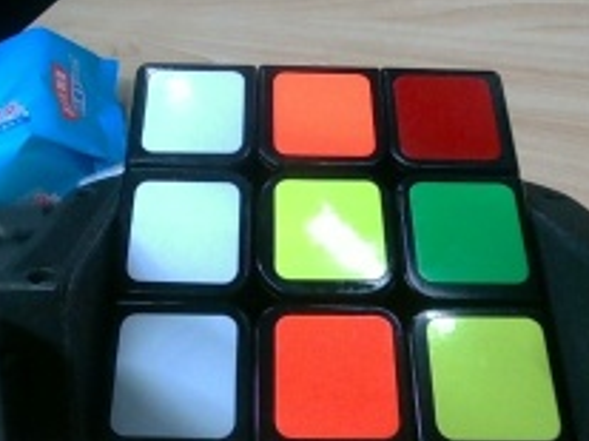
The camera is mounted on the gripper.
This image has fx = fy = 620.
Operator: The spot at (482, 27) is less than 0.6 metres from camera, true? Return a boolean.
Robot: true
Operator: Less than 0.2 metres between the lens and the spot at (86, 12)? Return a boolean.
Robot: false
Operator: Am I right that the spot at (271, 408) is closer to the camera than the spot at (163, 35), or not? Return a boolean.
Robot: true
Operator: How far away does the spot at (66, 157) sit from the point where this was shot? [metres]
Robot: 0.287
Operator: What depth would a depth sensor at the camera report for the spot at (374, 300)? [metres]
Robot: 0.083
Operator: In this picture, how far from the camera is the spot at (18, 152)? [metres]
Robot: 0.273
